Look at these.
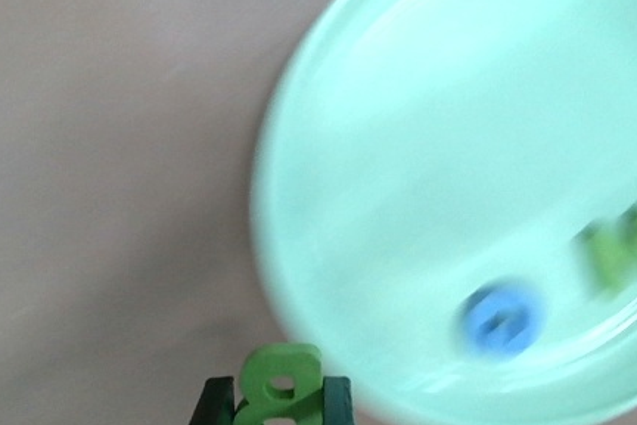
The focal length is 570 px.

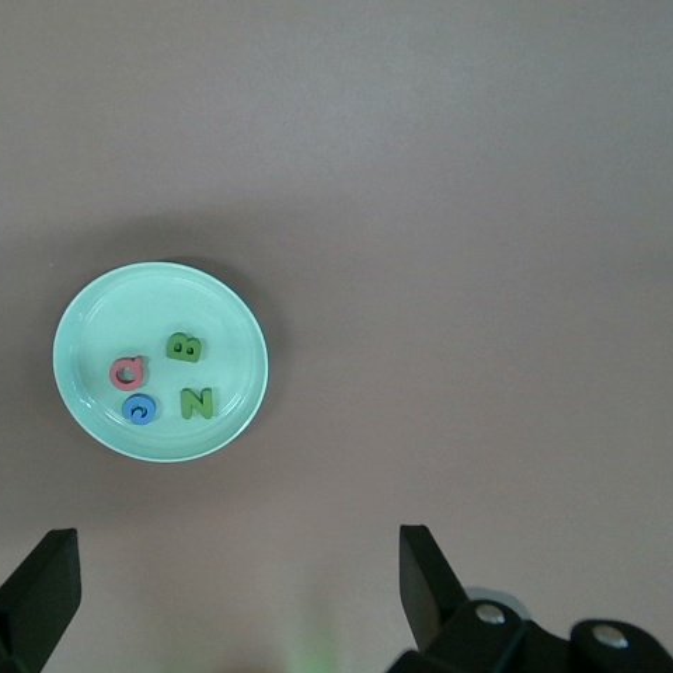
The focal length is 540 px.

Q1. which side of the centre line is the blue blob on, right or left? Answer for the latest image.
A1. Left.

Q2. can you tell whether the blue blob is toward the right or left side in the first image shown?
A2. Right.

